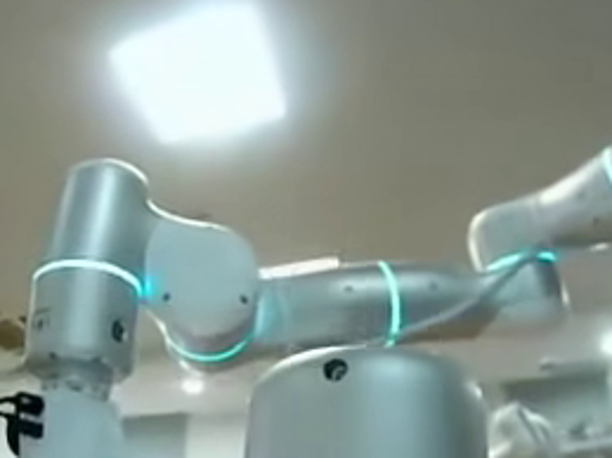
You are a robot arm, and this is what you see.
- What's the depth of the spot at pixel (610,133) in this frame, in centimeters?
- 220 centimetres.
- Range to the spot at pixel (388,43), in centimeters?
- 195 centimetres.
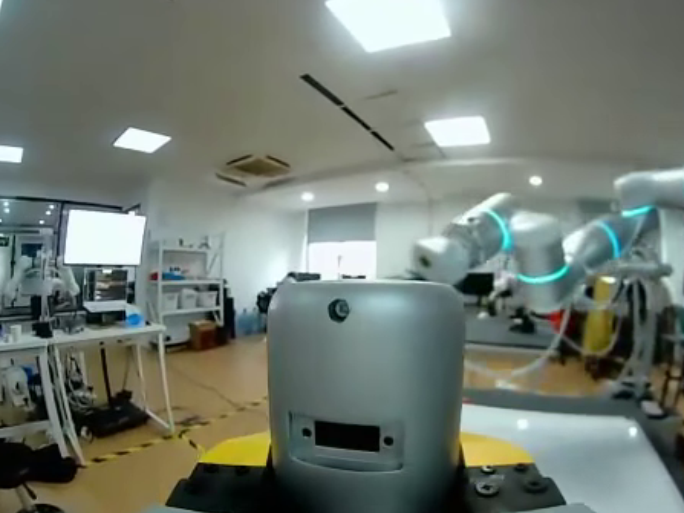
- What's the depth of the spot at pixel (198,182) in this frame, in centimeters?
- 481 centimetres.
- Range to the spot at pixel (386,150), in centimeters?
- 386 centimetres.
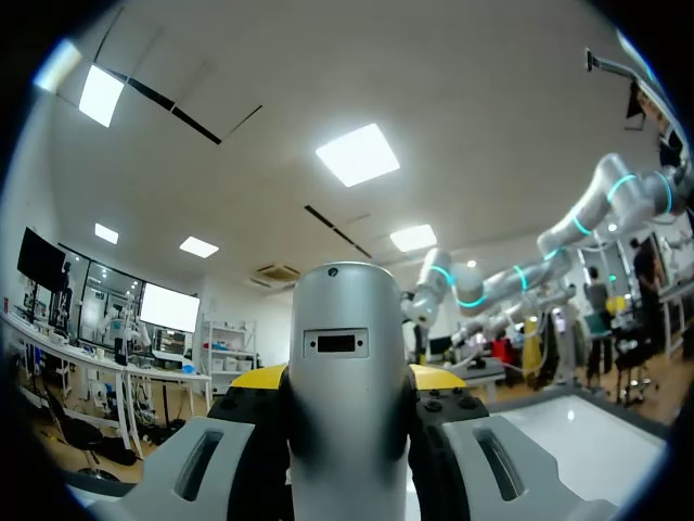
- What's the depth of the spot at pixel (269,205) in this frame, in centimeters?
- 253 centimetres.
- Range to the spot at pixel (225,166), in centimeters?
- 185 centimetres.
